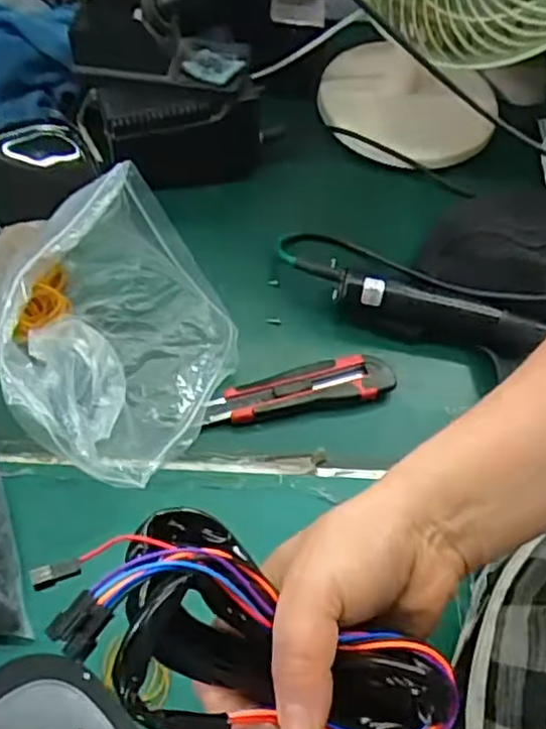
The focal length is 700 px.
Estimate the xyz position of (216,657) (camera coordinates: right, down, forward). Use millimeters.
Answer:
(-22, 112, 257)

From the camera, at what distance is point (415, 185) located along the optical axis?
739 mm

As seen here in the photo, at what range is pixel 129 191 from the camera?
502 millimetres

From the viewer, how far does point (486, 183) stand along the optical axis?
739mm

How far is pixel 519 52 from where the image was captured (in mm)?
636

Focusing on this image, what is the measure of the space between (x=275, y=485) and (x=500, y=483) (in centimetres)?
24.2

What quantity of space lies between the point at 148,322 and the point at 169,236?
0.097m

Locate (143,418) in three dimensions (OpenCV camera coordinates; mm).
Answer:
(-102, 43, 543)

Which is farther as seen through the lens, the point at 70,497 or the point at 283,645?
the point at 70,497

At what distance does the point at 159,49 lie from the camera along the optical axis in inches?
24.73

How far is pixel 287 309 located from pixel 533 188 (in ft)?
0.927

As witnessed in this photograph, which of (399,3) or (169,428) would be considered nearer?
(169,428)

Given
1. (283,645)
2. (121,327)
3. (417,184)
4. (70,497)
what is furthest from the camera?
(417,184)

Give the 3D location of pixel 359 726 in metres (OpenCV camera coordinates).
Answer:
(0.033, 0.138, 0.258)

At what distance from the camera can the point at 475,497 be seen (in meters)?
0.297

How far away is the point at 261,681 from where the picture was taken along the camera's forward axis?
254mm

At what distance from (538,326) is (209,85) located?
0.359 m

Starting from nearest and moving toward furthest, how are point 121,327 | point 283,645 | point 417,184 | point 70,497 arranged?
point 283,645, point 70,497, point 121,327, point 417,184

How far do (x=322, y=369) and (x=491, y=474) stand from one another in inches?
11.37

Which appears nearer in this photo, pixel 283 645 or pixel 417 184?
pixel 283 645

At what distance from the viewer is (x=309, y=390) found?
22.27 inches

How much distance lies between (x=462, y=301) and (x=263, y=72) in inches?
12.96

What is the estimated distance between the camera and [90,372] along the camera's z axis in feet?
1.758
